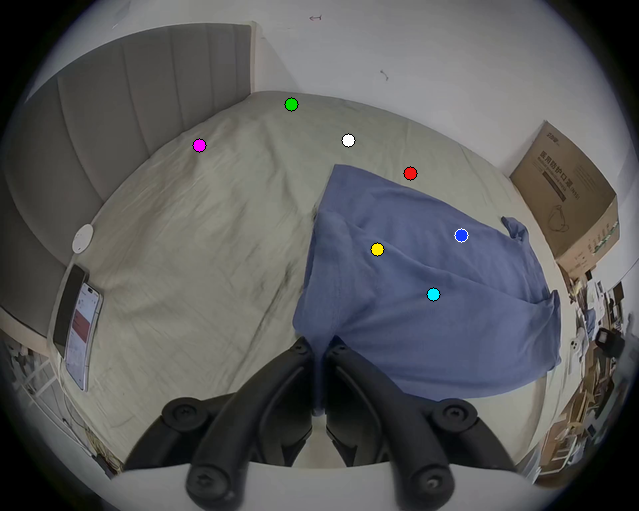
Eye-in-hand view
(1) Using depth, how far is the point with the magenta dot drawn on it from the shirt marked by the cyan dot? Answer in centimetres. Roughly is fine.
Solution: 51 centimetres.
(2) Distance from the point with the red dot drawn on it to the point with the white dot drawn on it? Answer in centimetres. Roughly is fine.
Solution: 16 centimetres.
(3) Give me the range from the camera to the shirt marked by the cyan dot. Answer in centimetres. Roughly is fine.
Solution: 20 centimetres.
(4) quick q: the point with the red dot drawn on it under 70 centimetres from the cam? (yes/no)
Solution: Yes.
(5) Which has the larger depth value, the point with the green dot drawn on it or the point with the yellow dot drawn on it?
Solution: The point with the green dot drawn on it.
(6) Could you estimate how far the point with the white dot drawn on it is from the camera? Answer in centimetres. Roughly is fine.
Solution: 38 centimetres.
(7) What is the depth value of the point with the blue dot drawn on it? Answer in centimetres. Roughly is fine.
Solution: 26 centimetres.
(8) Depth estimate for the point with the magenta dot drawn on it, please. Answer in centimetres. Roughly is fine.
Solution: 32 centimetres.
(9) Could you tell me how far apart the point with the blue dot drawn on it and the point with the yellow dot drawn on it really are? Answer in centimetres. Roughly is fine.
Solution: 18 centimetres.
